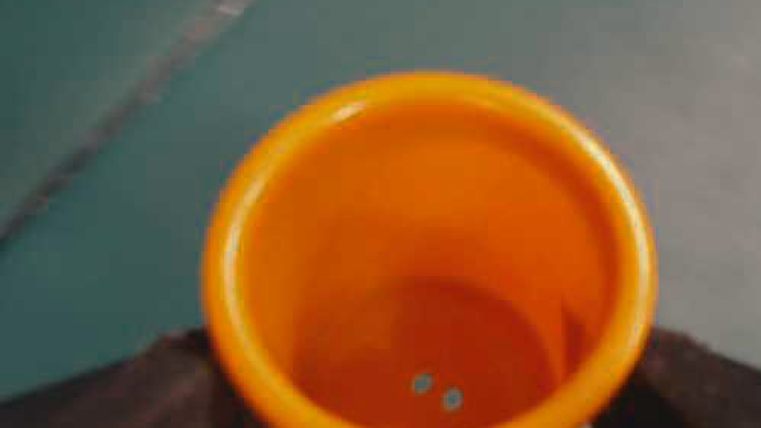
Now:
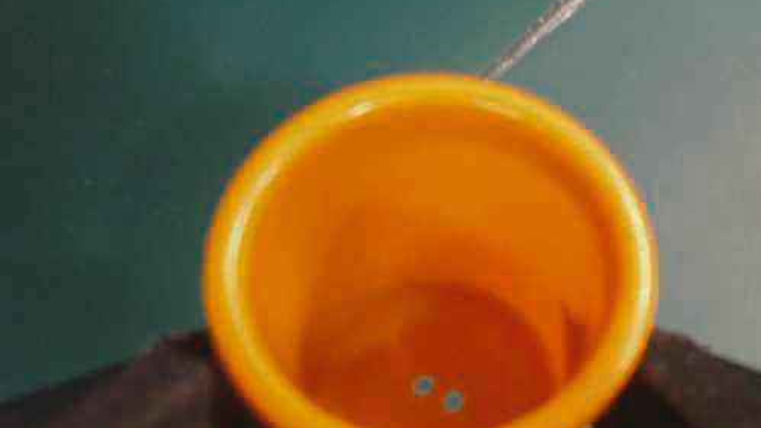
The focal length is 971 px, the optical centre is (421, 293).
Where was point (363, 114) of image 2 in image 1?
moved
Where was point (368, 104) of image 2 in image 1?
moved
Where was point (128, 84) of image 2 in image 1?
out of view
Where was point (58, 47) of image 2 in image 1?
out of view
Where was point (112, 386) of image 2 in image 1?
on the gripper
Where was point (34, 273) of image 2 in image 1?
out of view
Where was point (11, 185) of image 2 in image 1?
out of view
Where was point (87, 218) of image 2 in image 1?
out of view
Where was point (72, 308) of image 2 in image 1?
out of view
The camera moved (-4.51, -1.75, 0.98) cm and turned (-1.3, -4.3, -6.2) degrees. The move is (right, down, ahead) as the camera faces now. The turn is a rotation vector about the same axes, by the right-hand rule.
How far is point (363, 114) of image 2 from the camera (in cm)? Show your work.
Match in image 1: it moved, so can't triangulate
Depth by eye ~ 12.2 cm
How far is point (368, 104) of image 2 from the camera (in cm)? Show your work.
Match in image 1: it moved, so can't triangulate
Depth by eye ~ 12.2 cm
